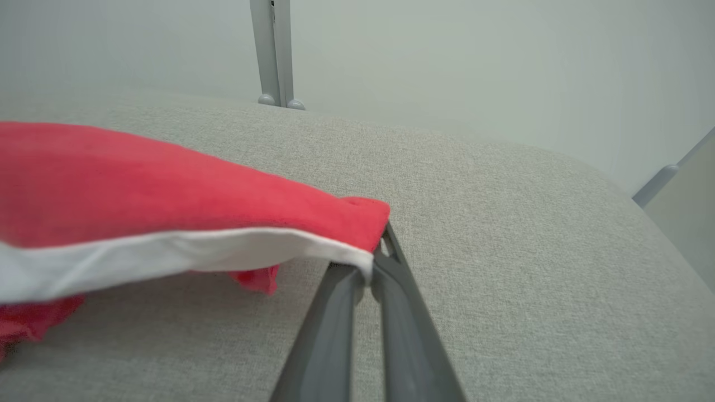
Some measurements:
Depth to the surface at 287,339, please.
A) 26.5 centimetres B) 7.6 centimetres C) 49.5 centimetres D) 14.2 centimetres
D

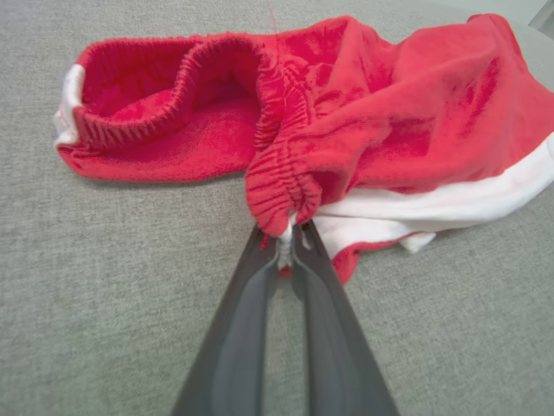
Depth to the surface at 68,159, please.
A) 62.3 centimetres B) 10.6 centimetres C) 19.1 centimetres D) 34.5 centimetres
B

